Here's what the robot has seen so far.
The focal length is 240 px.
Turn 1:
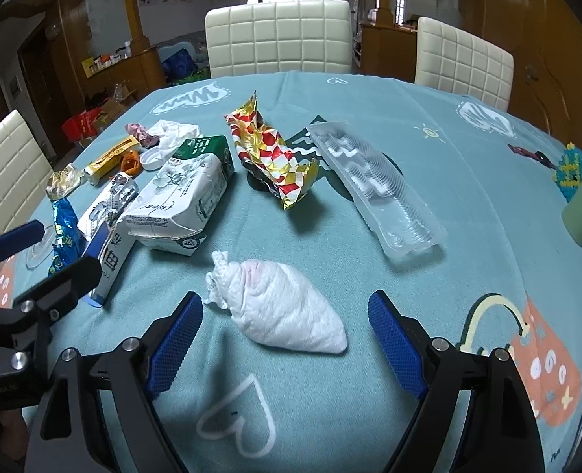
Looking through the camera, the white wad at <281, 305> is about 0.116 meters away.
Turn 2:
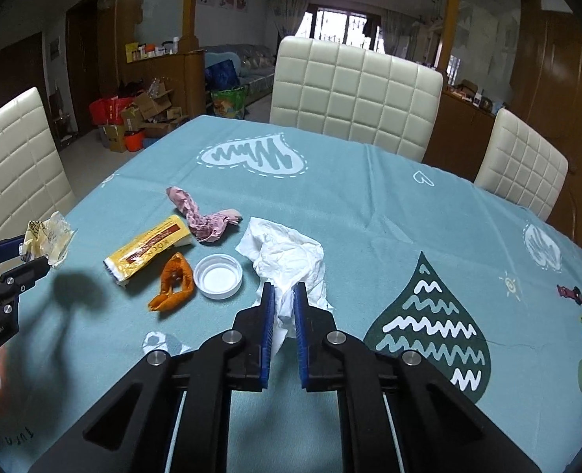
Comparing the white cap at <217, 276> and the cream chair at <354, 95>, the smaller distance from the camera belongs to the white cap.
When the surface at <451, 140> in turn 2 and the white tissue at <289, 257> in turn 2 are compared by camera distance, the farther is the surface at <451, 140> in turn 2.
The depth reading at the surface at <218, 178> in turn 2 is 0.303 meters.
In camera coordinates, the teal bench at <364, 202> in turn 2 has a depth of 0.302 meters.
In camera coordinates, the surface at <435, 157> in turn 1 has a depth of 0.237 meters.
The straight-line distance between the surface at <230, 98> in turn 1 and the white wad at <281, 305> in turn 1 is 0.380 meters.
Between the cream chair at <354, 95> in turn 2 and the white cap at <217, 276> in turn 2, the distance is 0.501 meters.
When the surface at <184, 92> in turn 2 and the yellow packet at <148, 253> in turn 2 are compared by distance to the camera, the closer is the yellow packet at <148, 253> in turn 2.
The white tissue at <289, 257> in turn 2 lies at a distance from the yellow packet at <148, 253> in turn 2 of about 0.128 meters.
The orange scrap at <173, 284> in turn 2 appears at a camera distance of 0.187 meters.
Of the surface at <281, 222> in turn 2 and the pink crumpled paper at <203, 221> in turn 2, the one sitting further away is the surface at <281, 222> in turn 2.
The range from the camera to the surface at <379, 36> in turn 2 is 3.675 meters.
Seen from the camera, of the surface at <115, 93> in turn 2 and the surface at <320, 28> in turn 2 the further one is the surface at <320, 28> in turn 2.
